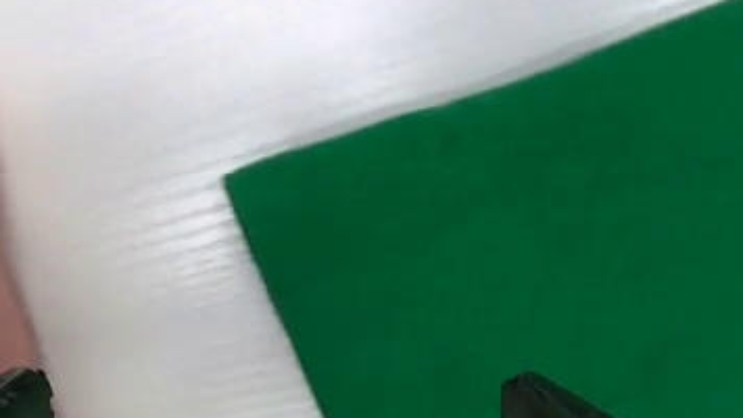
Query: Mirror this picture across its vertical midline: is the green cloth at <702, 222> now right or left of centre?
Result: Left
Query: Suppose a fan blew on the green cloth at <702, 222> from the side that faces the centre of the picture. Which way would it get pushed, left or right?
Result: Right
